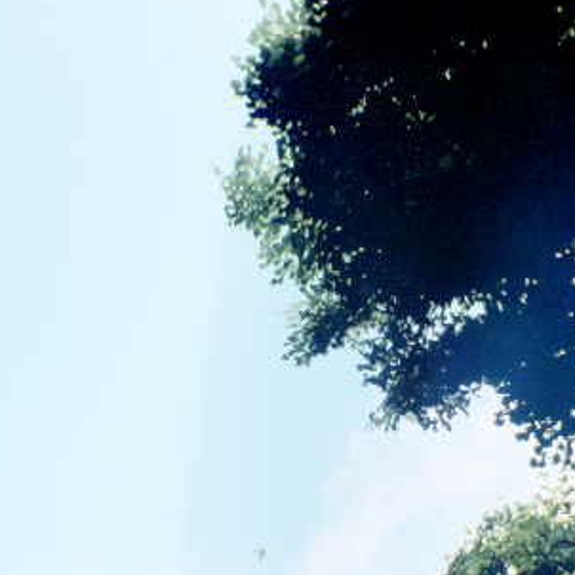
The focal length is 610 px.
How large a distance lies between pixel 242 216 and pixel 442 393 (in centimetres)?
1286

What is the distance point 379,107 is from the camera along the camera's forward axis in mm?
23410

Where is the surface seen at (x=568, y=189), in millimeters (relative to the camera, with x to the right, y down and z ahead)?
(10370, -3684, 22023)

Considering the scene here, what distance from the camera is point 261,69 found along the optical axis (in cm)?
2498

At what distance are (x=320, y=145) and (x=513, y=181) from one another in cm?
823

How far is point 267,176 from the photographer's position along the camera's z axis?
1267 inches

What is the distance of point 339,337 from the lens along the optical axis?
33.2m

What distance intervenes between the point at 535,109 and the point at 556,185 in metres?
2.78

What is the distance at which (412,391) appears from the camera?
29045mm

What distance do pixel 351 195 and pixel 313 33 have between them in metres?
6.45

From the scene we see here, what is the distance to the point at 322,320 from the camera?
3214 centimetres

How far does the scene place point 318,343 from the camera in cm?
3499

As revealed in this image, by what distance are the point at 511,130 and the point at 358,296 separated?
8.59m

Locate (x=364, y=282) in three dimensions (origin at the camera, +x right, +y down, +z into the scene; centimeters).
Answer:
(313, -17, 2464)

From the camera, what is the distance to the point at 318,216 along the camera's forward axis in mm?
27862

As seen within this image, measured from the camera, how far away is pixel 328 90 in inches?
918

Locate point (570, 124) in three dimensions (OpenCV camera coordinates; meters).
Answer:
(9.84, -5.67, 21.06)
